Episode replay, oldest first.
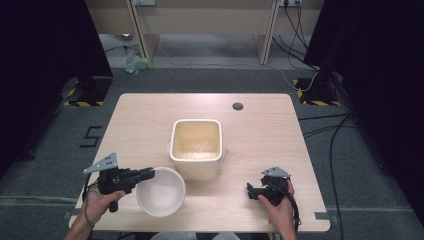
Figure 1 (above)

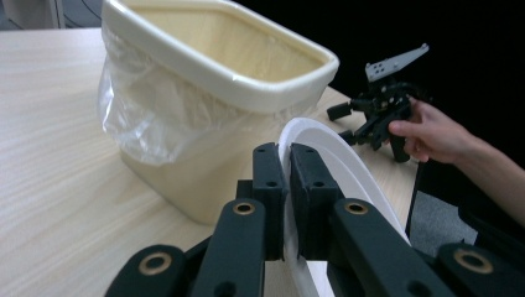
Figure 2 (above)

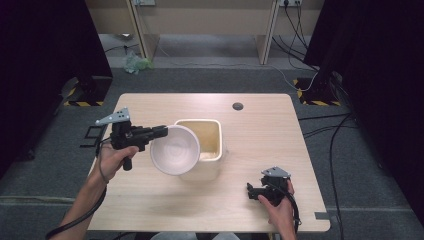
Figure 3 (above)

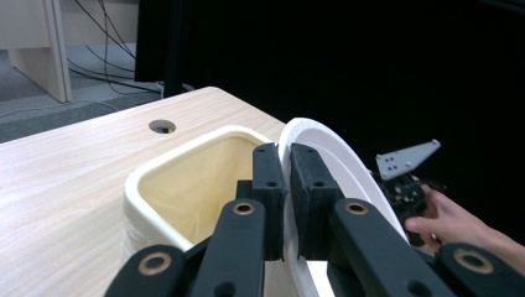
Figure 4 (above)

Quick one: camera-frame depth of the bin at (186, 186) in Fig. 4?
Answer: Roughly 0.275 meters.
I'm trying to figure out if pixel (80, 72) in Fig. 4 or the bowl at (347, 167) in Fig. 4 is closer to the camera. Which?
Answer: The bowl at (347, 167) in Fig. 4.
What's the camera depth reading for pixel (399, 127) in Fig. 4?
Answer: Roughly 0.949 meters.
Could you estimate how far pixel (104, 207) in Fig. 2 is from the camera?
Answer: Roughly 0.230 meters.
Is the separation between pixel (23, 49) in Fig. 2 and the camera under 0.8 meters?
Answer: Yep.
